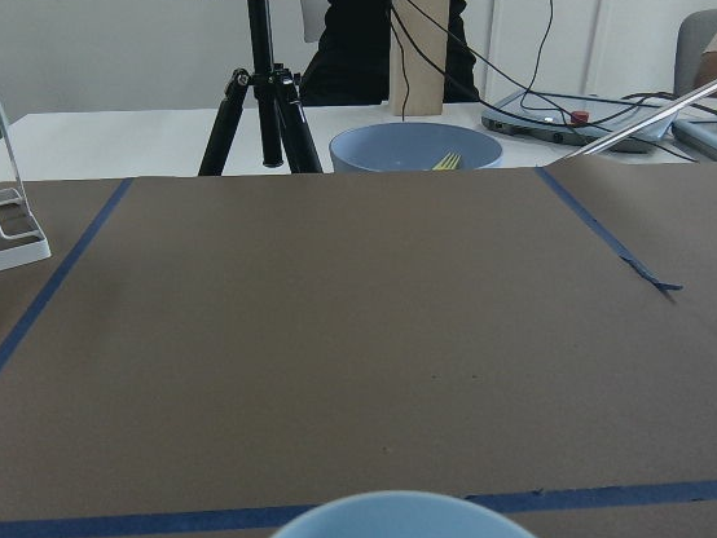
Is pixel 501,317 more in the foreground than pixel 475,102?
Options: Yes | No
Yes
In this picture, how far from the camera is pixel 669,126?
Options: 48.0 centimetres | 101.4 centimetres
101.4 centimetres
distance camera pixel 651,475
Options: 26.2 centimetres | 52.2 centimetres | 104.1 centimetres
26.2 centimetres
